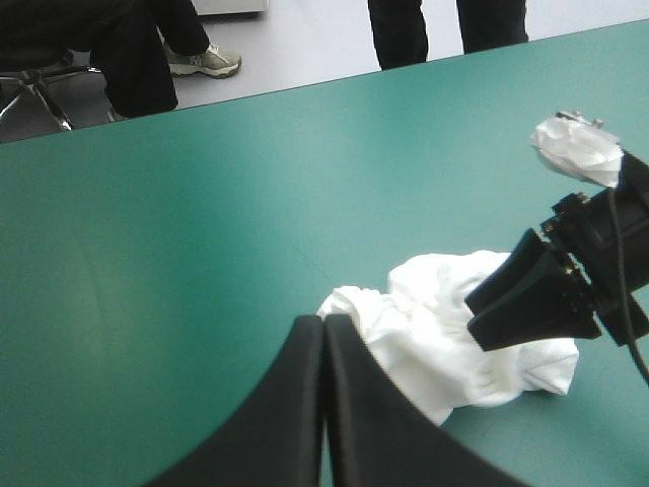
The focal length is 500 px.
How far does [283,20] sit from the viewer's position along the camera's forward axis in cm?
202.5

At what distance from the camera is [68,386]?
0.48 metres

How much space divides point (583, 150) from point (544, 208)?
309mm

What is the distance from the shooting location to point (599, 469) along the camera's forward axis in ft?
1.39

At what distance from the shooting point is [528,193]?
576 mm

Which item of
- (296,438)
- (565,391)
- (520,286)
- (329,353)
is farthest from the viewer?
(565,391)

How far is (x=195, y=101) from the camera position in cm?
180.4

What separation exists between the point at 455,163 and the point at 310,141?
18.0cm

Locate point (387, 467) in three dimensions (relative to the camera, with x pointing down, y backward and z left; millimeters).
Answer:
(30, -61, -8)

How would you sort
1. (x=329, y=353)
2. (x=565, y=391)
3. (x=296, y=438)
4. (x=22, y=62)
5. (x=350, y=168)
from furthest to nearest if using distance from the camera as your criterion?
(x=22, y=62), (x=350, y=168), (x=565, y=391), (x=329, y=353), (x=296, y=438)

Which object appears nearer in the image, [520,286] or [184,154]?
[520,286]

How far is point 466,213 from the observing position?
0.56m

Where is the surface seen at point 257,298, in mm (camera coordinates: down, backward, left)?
(83, -520, 66)

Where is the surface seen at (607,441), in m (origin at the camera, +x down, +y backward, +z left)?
(0.192, -0.434, -0.246)

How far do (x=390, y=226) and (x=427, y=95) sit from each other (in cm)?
21.3

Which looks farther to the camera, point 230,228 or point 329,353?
point 230,228

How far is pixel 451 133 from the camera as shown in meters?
0.63

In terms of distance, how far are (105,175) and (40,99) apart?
1.49 metres

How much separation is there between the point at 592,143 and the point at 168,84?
1.43 metres

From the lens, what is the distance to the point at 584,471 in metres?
0.42

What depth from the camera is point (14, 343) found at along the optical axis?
50.5 cm

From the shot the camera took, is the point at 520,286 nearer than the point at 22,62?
Yes

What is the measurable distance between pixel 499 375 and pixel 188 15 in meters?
1.51
